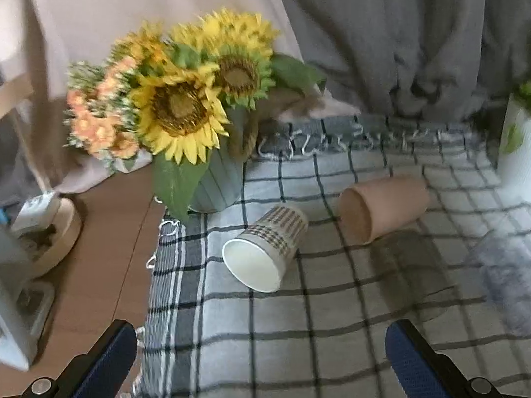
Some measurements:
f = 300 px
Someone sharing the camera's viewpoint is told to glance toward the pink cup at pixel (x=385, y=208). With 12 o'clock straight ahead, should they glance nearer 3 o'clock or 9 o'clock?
3 o'clock
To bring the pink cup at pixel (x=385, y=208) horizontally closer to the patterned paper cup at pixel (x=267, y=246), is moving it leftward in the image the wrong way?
no
